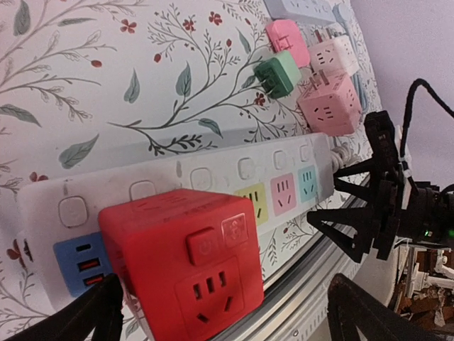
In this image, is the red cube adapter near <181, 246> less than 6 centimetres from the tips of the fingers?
Yes
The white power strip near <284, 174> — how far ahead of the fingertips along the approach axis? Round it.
Approximately 13 centimetres
